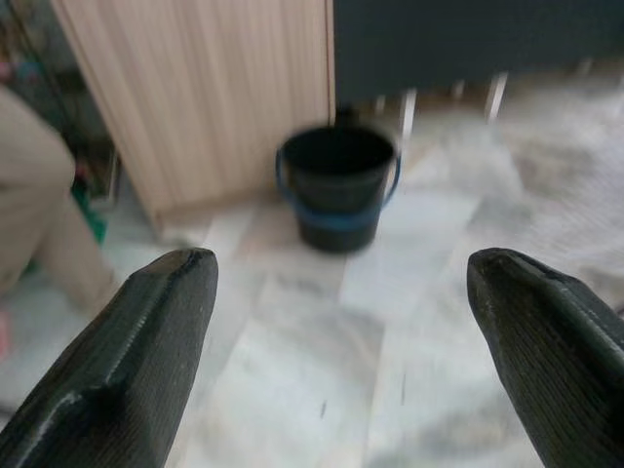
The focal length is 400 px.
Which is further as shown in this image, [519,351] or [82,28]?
[82,28]

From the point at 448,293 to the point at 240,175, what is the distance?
2.154 feet

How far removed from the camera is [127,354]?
0.06 metres

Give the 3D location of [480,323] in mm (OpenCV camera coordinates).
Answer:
(42, 22, 99)

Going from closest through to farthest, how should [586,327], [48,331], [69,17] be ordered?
1. [586,327]
2. [69,17]
3. [48,331]

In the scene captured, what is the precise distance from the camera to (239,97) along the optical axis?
3.284 feet

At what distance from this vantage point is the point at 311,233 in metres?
1.04

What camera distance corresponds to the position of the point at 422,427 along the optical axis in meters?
0.74

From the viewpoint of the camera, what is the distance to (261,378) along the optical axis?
0.83m

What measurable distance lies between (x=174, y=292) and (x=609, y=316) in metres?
0.07

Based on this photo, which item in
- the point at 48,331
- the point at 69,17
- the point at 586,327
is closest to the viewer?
the point at 586,327

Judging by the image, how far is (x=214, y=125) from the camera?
102.9cm

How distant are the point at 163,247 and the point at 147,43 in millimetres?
552

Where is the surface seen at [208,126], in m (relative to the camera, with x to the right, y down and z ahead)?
(-0.274, -0.279, 1.026)

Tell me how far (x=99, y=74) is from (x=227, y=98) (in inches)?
11.19

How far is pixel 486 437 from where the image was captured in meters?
0.73

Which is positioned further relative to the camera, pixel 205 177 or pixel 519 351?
pixel 205 177

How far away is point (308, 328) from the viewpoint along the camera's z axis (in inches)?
36.16

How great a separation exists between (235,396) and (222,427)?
2.51 inches

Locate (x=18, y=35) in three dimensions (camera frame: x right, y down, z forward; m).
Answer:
(-0.798, -0.536, 1.068)

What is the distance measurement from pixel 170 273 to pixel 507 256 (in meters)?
0.07

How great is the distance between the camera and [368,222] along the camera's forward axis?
39.66 inches

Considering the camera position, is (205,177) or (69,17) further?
(205,177)
